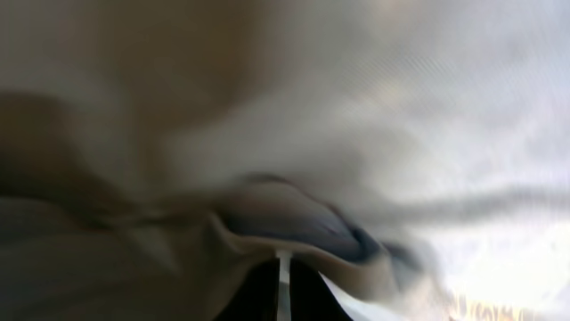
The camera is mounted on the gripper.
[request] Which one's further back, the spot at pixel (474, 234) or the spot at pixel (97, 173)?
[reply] spot at pixel (474, 234)
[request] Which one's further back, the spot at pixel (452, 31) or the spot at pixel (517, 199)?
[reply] spot at pixel (517, 199)
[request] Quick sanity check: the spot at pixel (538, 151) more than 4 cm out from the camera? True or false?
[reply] true
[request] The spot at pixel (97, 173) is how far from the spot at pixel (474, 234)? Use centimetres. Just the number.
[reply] 13.0
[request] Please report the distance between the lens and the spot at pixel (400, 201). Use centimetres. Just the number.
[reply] 9.8
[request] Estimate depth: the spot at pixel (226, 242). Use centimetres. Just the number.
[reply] 9.6
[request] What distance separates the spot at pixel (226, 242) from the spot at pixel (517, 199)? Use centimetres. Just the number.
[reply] 10.3
